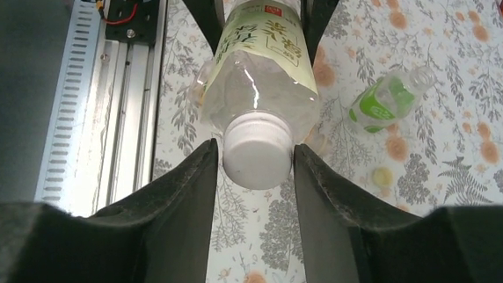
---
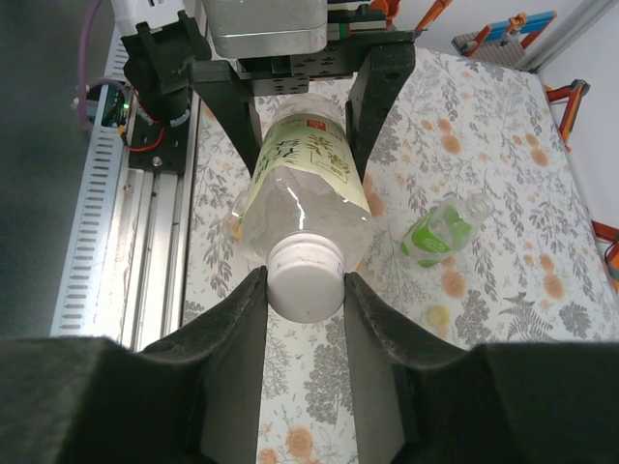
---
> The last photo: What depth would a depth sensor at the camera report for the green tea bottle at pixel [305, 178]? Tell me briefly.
That's 16.6 centimeters.
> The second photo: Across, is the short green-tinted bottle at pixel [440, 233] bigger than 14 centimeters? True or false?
False
